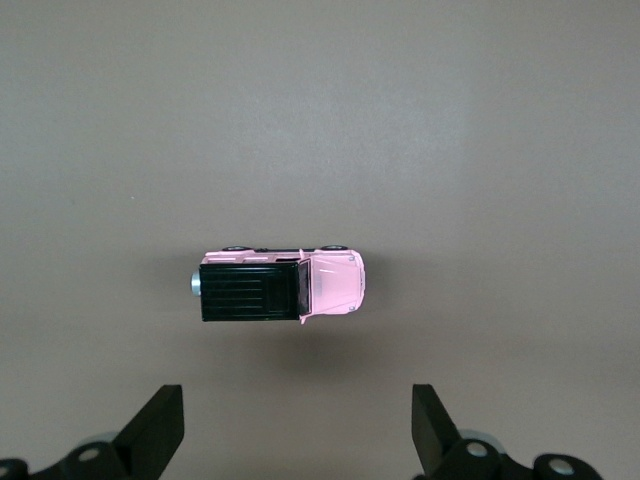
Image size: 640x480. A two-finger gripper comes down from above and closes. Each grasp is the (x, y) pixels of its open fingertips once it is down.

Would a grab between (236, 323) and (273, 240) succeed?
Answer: Yes

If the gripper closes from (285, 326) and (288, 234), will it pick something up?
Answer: Yes

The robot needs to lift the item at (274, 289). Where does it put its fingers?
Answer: [[285, 323], [286, 238]]

